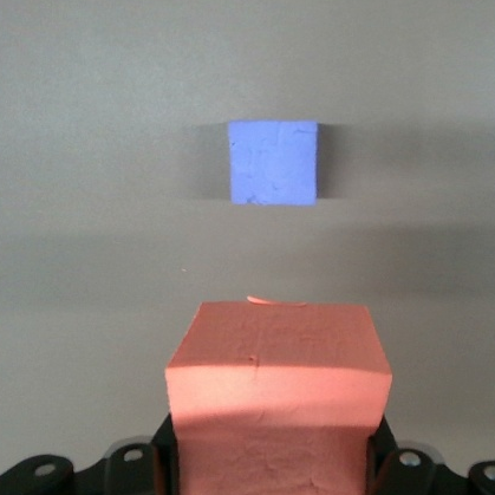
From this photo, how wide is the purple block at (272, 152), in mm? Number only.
60
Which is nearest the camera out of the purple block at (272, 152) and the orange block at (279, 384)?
orange block
